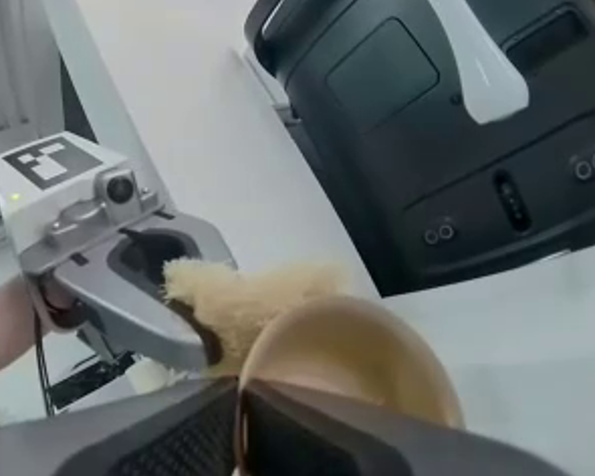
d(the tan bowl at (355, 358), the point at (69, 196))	0.186 m
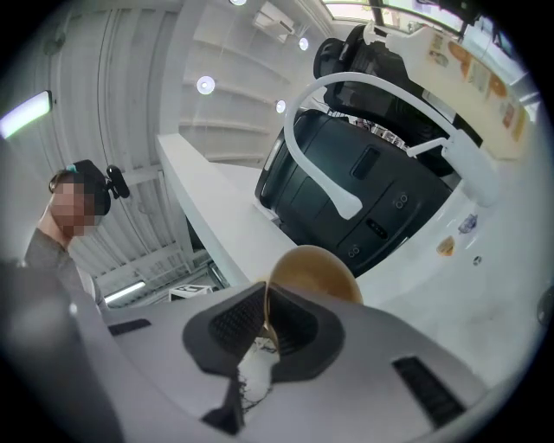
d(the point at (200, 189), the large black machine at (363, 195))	0.658 m
